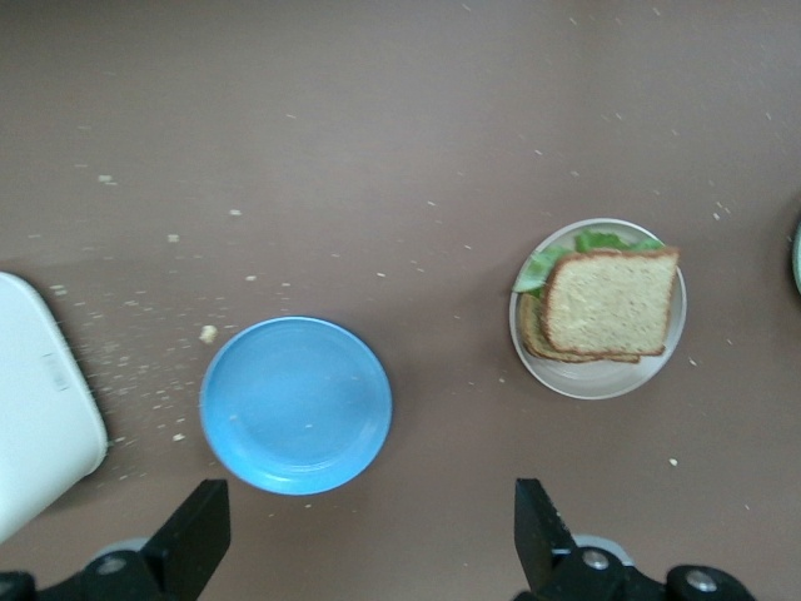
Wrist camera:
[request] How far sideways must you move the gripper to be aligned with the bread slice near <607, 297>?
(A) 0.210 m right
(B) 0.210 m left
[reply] (A)
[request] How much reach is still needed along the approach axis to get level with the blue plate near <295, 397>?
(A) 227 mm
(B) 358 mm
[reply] (B)
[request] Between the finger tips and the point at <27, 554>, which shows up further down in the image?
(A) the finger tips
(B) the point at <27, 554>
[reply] (B)
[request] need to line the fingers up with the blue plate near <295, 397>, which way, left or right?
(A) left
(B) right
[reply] (A)
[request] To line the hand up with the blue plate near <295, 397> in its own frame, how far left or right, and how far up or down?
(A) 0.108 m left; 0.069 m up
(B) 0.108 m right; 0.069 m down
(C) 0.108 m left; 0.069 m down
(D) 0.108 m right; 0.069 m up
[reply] (C)
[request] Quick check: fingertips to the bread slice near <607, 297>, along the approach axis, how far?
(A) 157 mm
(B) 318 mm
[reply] (B)
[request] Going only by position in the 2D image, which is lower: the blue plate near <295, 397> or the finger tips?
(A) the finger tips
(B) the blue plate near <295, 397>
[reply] (A)
